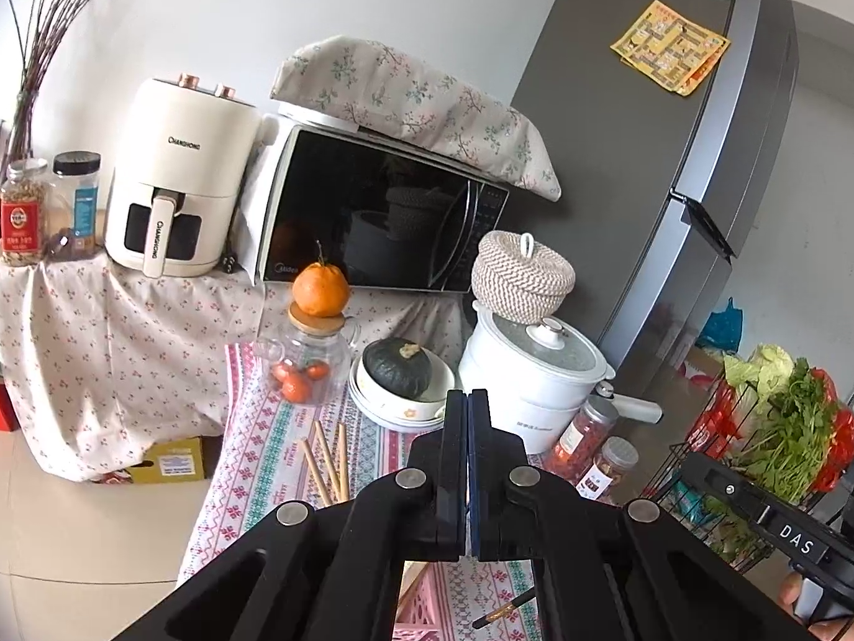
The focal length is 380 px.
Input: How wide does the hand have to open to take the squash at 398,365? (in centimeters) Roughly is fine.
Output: 11 cm
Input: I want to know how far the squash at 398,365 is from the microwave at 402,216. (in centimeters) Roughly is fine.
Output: 27 cm
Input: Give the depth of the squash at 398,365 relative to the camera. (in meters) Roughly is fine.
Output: 0.54 m
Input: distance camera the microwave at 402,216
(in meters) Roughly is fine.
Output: 0.66 m
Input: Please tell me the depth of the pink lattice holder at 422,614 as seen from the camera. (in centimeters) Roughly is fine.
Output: 24 cm
